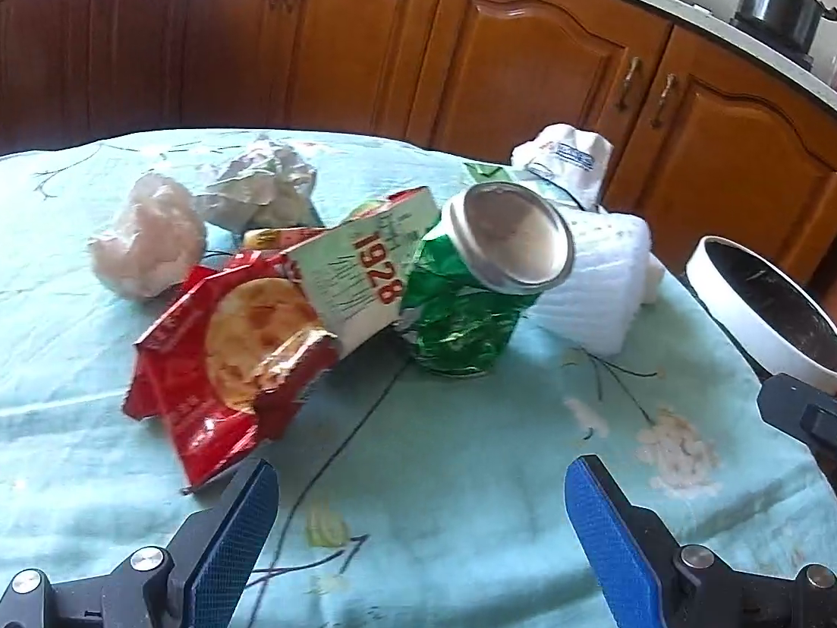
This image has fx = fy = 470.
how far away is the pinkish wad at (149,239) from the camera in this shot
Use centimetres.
21.3cm.

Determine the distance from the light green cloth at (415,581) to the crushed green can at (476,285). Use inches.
4.7in.

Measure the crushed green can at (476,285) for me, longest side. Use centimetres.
9.5cm.

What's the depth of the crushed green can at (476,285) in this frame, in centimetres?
19.4cm.

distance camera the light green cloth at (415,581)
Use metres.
0.157m.

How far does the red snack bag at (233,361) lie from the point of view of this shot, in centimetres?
17.3cm.

